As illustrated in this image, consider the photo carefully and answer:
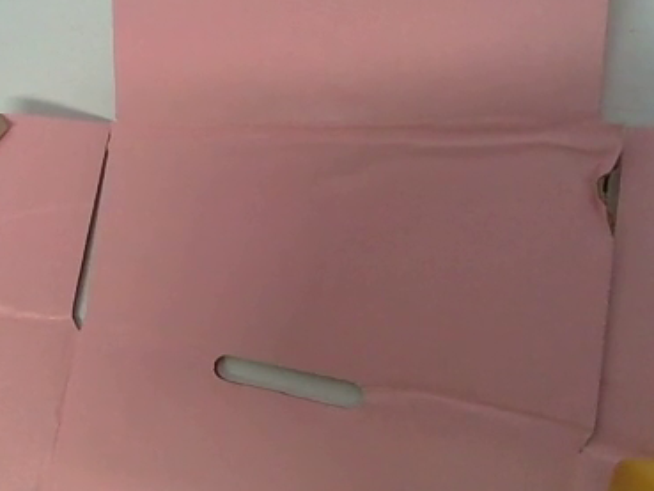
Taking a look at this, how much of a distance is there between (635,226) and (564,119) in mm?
19

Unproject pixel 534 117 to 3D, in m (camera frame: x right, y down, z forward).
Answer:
(0.032, -0.020, 0.111)

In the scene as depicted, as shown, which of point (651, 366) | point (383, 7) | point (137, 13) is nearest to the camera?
point (651, 366)

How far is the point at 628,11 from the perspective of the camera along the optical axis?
0.108 metres

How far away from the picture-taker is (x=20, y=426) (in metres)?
0.141

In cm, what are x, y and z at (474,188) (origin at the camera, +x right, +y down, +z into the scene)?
(2.3, -0.9, 11.3)

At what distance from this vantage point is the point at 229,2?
0.457ft

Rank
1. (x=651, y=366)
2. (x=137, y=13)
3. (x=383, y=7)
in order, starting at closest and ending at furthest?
1. (x=651, y=366)
2. (x=383, y=7)
3. (x=137, y=13)

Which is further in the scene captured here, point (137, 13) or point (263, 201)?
point (137, 13)

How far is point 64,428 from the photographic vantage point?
0.137m

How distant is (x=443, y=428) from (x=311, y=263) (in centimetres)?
3.5

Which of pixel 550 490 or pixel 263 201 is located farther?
pixel 263 201

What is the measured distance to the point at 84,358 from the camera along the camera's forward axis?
0.138m

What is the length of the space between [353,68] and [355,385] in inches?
2.20

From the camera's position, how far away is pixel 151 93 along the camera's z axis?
14.4cm

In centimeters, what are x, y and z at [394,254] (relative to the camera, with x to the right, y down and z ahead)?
(1.1, 0.1, 11.7)

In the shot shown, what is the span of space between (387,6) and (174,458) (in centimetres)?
9.1

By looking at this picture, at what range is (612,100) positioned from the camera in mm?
107

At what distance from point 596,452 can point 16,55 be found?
15.5 centimetres

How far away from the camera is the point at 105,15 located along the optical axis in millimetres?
156

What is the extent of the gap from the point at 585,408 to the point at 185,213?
78 millimetres

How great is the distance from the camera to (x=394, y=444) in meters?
0.111

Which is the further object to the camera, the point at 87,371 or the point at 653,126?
the point at 87,371
